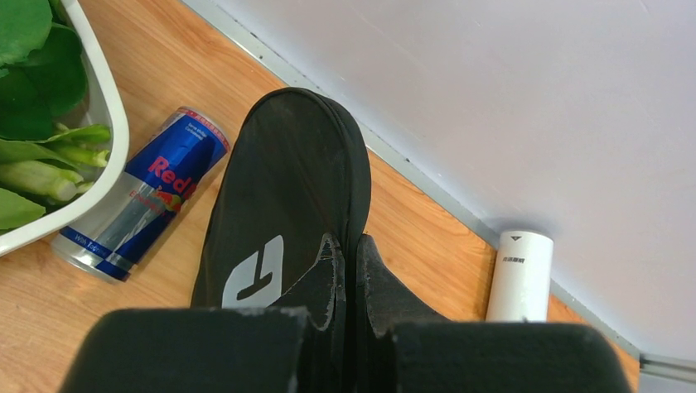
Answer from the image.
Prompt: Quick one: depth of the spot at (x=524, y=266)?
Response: About 425 mm

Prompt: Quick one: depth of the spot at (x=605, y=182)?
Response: About 342 mm

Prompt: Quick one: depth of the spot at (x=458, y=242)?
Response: About 452 mm

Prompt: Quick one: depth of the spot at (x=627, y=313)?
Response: About 543 mm

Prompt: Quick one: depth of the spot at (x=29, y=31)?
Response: About 189 mm

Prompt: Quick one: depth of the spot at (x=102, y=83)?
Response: About 225 mm

